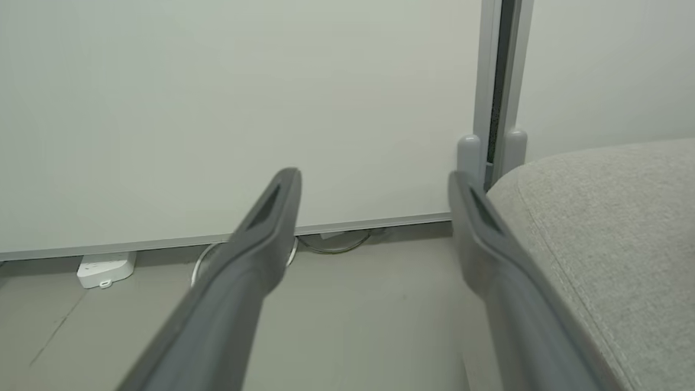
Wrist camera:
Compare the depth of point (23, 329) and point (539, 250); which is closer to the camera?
Point (539, 250)
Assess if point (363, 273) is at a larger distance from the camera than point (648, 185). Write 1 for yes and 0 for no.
1
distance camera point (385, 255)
Around 29.7 inches
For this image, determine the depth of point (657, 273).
Around 8.3 inches
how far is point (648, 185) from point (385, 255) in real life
Around 20.6 inches
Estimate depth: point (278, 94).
Around 22.5 inches
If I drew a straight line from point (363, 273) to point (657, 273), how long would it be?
Around 21.5 inches
